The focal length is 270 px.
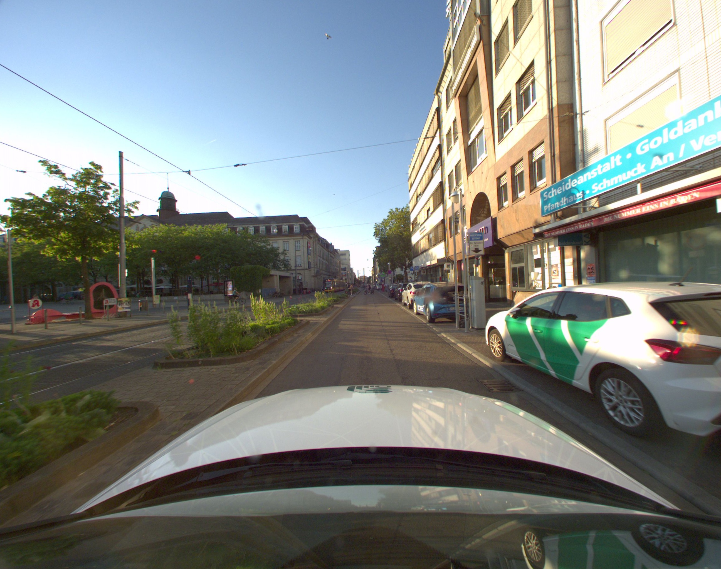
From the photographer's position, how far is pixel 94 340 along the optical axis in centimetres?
940

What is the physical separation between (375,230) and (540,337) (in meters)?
56.6

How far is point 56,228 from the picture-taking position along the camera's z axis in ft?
49.8

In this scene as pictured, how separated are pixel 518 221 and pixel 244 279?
124ft

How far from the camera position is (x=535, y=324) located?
13.1ft

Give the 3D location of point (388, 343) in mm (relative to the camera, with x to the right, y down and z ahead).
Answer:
(589, 1562, 7020)

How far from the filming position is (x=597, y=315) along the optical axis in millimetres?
3094

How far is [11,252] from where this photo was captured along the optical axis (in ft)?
37.7

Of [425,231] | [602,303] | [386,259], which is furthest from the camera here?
[386,259]

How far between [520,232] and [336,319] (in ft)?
29.9

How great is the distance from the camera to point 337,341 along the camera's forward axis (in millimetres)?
7455

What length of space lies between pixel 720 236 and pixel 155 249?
2090 inches

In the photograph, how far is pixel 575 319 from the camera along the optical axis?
10.8ft

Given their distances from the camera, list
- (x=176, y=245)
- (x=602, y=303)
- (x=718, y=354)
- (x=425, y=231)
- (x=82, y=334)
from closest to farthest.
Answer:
(x=718, y=354), (x=602, y=303), (x=82, y=334), (x=425, y=231), (x=176, y=245)

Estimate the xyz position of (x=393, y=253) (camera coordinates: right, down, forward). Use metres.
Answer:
(5.77, -5.89, 55.41)

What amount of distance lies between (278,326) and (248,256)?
52458 mm

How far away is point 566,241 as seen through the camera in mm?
8734

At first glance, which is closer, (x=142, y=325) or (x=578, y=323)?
(x=578, y=323)

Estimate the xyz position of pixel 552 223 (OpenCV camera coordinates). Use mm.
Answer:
(5826, -1840, 8425)

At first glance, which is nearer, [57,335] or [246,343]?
[246,343]

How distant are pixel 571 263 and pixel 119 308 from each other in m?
24.3

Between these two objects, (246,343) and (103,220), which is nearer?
(246,343)

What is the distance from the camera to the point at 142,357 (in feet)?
21.2
